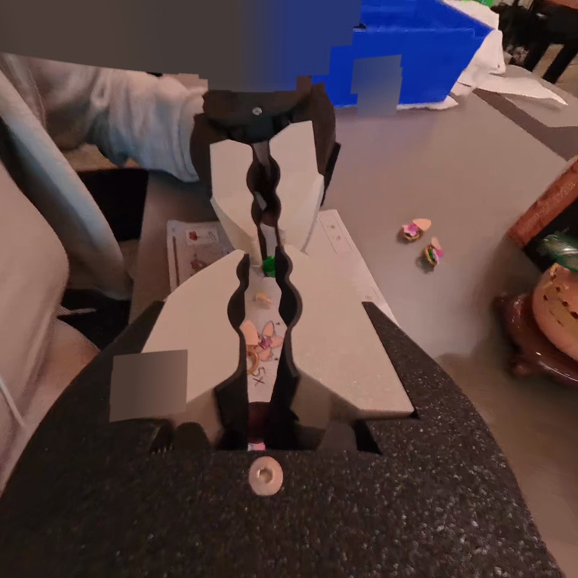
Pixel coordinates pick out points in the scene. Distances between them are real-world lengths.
Between the point at (113, 186) and the point at (251, 308), how far is it?
0.263 meters
Please tell me the depth of the point at (437, 177) as seen from the camera.
0.374 meters
From where this photo was taken, how far away is the point at (113, 186)?
0.346 meters
